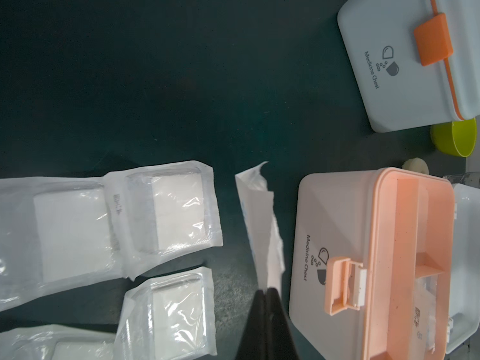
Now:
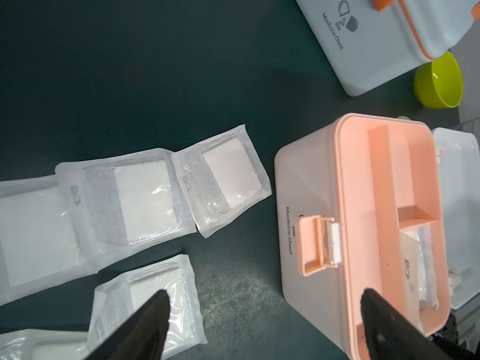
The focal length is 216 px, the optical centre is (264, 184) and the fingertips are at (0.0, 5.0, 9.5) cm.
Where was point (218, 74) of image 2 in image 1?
[260, 95]
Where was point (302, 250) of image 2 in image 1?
[332, 290]
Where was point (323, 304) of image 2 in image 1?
[336, 339]
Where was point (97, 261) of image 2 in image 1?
[131, 269]
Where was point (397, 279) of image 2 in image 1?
[405, 323]
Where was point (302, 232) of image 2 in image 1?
[334, 273]
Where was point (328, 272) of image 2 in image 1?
[350, 313]
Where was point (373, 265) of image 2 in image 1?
[384, 306]
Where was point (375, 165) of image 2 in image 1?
[400, 213]
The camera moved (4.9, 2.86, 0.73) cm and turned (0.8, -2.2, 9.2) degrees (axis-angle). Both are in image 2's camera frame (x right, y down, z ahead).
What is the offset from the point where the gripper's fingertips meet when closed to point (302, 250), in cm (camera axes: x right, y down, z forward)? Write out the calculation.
Match in image 1: (332, 290)
Lens distortion: small
With the camera's turn undone = (332, 290) rotated by (-0.8, 2.2, -9.2) degrees = (358, 282)
Shift in x = 358 - 302 = 56 px
Pixels from centre = 358 - 264 = 94 px
Depth = (focal length · move right - pixels from centre · move ahead) / shift = (216 · 4.9 - 94 · 0.73) / 56 = (1058.4 - 68.62) / 56 = 989.78 / 56 = 17.7 cm
Right of the camera ≈ 3.1 cm
Down from the camera ≈ 5.1 cm
From the fingertips = (right, down, depth) - fingertips = (3.1, 5.1, 17.7) - (0.0, 5.0, 9.5) = (3.1, 0.1, 8.2) cm
Between the fingers? no
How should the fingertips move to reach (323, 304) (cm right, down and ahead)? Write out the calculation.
Match in image 1: (336, 339)
Lens distortion: small
With the camera's turn undone = (336, 339) rotated by (-0.8, 2.2, -9.2) degrees = (371, 332)
Shift in x = 371 - 323 = 48 px
Pixels from centre = 371 - 264 = 107 px
Depth = (focal length · move right - pixels from centre · move ahead) / shift = (216 · 4.9 - 107 · 0.73) / 48 = (1058.4 - 78.11) / 48 = 980.29 / 48 = 20.4 cm
Right of the camera ≈ 5.6 cm
Down from the camera ≈ 10.6 cm
From the fingertips = (right, down, depth) - fingertips = (5.6, 10.6, 20.4) - (0.0, 5.0, 9.5) = (5.6, 5.6, 10.9) cm
Between the fingers? no
